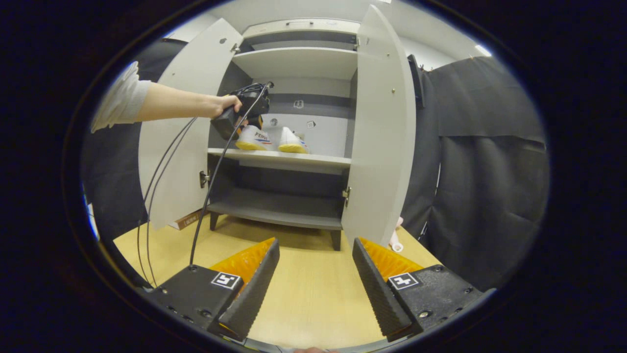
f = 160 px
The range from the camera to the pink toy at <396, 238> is 55.1 cm.
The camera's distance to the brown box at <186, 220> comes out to 43.9 cm.
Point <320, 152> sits 68.1 cm from the camera.
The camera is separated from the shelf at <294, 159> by 44.4 cm.
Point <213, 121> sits 27.0 cm from the camera.
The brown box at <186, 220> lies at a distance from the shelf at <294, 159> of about 50.7 cm.
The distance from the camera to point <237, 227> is 53.6 cm.
